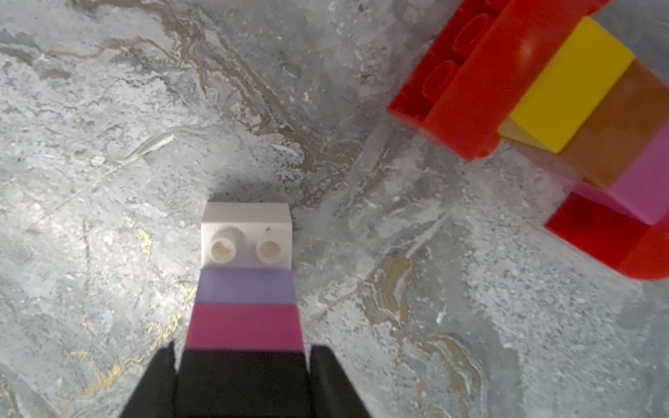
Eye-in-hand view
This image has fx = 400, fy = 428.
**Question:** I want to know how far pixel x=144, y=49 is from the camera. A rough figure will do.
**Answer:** ~121mm

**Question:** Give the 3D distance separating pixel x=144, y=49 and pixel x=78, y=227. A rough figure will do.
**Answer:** ~68mm

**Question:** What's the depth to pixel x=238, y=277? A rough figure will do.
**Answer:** ~123mm

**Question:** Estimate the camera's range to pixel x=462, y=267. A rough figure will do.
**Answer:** ~175mm

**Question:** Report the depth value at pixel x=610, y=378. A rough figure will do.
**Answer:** ~208mm

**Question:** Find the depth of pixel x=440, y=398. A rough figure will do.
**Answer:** ~196mm

